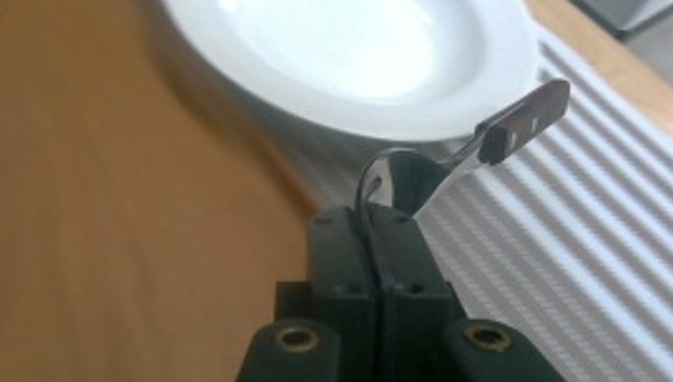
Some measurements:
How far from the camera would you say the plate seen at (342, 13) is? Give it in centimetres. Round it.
32 centimetres
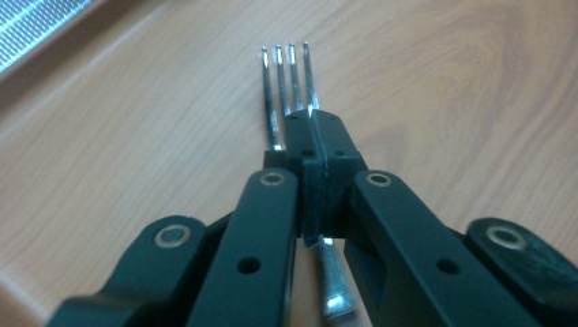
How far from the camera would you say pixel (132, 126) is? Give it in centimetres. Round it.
12 centimetres
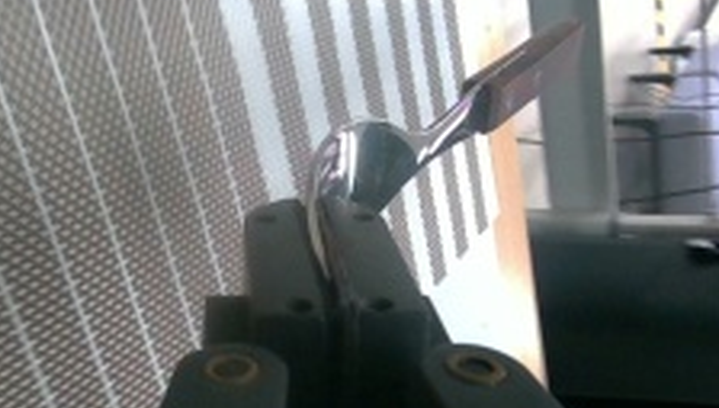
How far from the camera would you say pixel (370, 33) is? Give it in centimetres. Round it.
22 centimetres
